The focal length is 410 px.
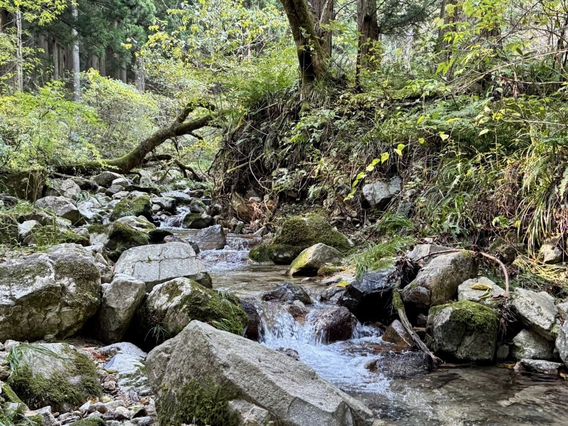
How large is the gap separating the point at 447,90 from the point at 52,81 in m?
7.78

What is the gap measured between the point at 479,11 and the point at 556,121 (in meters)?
1.56

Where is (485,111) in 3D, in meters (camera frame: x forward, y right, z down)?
(4.55, 2.21, -1.12)

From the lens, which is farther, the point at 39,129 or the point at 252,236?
the point at 252,236

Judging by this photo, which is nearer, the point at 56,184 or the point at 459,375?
the point at 459,375

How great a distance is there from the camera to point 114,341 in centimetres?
307

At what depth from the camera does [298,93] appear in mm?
8750

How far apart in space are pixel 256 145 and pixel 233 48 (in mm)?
2475

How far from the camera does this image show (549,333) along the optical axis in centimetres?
315

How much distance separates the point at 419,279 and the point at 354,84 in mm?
4868

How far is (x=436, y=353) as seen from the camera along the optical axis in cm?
343

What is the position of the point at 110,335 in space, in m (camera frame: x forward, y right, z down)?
(3.06, -1.28, 0.90)

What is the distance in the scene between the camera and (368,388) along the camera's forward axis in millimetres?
2955

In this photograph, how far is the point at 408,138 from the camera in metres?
6.35

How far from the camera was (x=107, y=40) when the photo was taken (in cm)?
2031

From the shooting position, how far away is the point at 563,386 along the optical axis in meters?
2.86

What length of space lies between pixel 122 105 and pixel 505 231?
16.7 meters

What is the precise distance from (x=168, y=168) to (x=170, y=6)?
1280 centimetres

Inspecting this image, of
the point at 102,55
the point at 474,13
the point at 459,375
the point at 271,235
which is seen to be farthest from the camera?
the point at 102,55

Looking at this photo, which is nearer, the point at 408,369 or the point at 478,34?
the point at 408,369

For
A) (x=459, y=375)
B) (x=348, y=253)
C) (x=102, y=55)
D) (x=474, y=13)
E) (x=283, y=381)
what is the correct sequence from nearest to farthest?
(x=283, y=381)
(x=459, y=375)
(x=474, y=13)
(x=348, y=253)
(x=102, y=55)

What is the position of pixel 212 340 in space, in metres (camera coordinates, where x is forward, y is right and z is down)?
(2.04, -0.35, 0.63)

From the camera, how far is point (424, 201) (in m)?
5.61
